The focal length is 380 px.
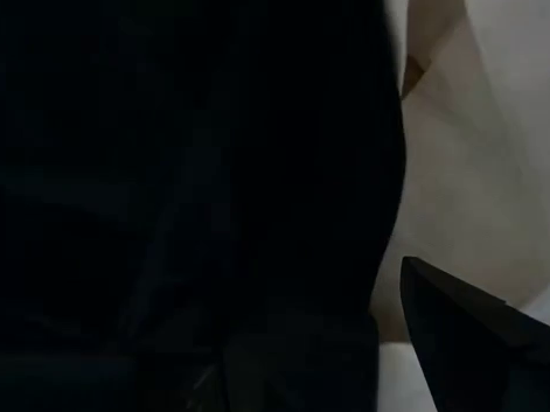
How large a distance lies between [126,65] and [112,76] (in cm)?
1.3

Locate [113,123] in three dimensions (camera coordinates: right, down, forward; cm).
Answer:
(-9.6, -5.0, 23.5)

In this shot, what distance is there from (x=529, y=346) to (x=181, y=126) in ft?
0.629

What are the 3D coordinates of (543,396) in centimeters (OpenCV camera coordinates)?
(3.7, 2.6, 4.8)

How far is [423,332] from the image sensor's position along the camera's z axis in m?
0.086

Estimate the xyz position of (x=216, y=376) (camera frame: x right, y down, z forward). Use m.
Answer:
(-0.009, 0.026, 0.058)

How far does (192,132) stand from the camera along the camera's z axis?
0.207 meters

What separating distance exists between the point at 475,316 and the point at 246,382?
0.047 m

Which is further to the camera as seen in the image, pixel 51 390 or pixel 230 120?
pixel 230 120

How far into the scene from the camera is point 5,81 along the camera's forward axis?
281 mm

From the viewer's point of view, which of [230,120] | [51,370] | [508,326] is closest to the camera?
[51,370]

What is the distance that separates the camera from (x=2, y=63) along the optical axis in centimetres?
28.2

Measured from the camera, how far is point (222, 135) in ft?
0.640

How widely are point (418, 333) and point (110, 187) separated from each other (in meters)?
0.201

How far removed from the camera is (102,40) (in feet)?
0.772

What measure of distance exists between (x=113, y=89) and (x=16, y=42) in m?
0.099

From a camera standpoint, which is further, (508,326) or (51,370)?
(508,326)

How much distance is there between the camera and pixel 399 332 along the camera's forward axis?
16.0cm

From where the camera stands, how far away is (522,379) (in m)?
0.052

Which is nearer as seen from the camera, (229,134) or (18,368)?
(18,368)

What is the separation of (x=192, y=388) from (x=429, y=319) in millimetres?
56

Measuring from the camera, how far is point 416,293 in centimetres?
8.9

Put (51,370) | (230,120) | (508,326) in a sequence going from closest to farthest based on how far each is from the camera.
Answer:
(51,370) → (508,326) → (230,120)
